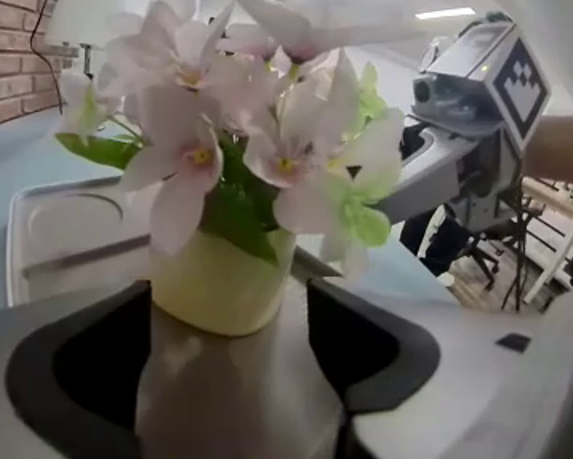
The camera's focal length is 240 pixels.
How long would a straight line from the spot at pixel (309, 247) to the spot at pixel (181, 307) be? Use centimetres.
Somewhere around 13.9 cm.
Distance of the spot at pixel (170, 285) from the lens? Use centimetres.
13.7 cm.
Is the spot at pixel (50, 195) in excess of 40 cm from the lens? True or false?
false
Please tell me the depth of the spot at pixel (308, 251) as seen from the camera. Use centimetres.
Approximately 23.7 cm.
